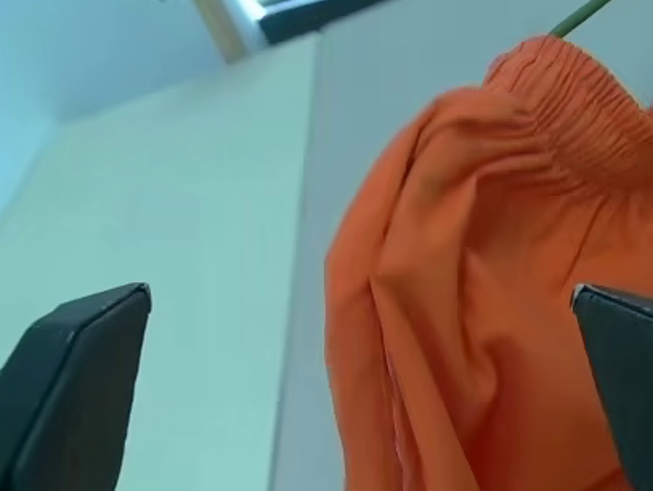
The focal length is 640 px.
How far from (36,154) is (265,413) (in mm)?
562

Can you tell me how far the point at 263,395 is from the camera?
1.208ft

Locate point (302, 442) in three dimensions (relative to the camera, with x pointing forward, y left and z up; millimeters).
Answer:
(335, 13, -106)

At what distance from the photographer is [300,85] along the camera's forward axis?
64.6cm

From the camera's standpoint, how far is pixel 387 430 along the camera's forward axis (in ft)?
0.60

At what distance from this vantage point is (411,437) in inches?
6.98

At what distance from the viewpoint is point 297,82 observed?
2.140 ft

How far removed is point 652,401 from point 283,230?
40.5cm

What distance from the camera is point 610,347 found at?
9.6 cm

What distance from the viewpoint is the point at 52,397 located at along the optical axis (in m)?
0.07

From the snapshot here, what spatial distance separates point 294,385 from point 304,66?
409 mm

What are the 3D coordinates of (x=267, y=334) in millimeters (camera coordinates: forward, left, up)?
(405, 39, -58)

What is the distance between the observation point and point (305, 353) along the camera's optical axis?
1.243ft

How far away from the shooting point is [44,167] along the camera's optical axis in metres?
0.75

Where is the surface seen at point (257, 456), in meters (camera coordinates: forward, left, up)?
(0.338, 0.038, -0.115)
